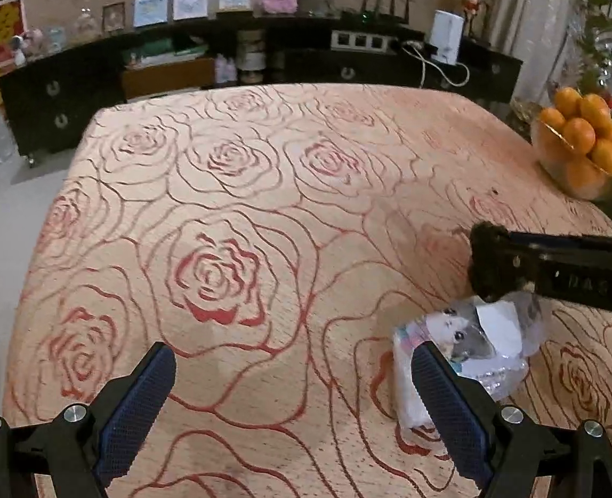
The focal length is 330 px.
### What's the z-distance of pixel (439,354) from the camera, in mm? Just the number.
97

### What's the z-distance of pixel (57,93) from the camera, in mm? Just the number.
847

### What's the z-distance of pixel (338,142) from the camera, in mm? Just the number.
345

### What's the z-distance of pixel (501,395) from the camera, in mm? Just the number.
139

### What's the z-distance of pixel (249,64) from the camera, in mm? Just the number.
1219

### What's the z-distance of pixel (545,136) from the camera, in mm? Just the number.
339

